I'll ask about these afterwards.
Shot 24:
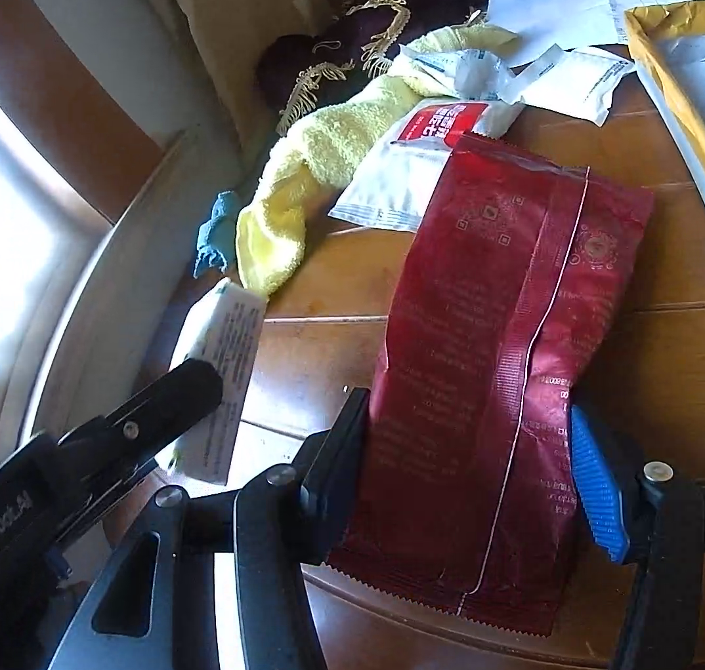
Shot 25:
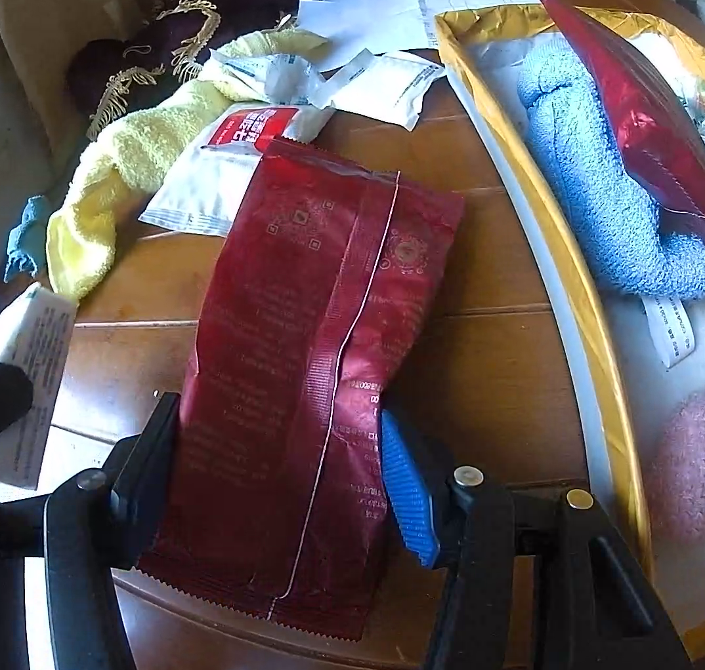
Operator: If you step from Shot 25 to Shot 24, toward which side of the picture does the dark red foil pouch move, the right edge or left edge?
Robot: right edge
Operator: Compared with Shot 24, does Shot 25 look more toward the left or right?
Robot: right
